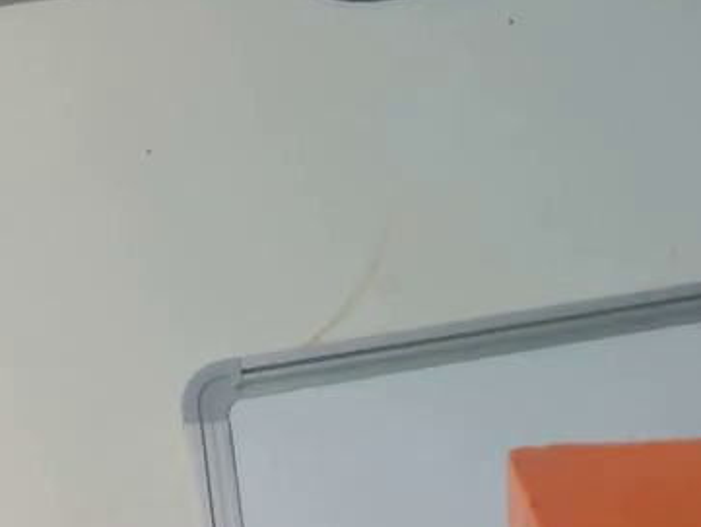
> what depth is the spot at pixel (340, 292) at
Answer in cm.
approximately 49.5 cm
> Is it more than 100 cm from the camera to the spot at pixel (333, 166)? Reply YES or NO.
NO
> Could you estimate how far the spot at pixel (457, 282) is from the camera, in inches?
approximately 19.5 in
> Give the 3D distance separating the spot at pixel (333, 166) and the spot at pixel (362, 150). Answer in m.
approximately 0.015 m
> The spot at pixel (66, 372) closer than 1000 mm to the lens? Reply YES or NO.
YES
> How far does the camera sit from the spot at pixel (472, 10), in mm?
approximately 574 mm
